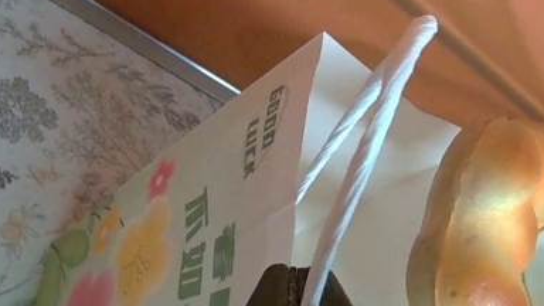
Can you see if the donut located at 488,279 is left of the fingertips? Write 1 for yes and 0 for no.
0

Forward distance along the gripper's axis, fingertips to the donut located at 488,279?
roughly 2.7 centimetres

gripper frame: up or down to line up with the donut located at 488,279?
down

